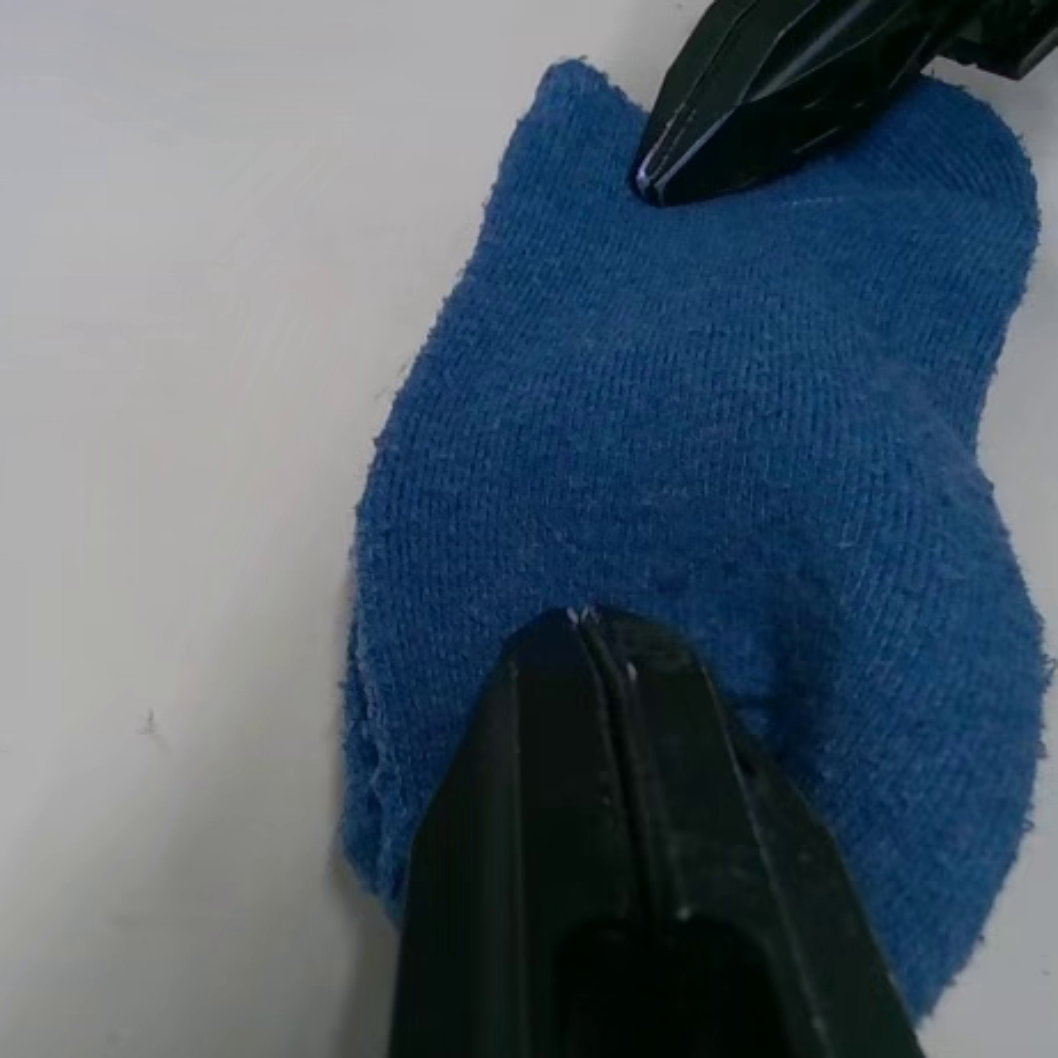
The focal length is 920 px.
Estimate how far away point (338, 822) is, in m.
0.098
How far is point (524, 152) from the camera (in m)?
0.148
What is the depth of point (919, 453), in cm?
10.0
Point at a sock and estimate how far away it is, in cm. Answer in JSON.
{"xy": [694, 418], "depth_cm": 10.9}
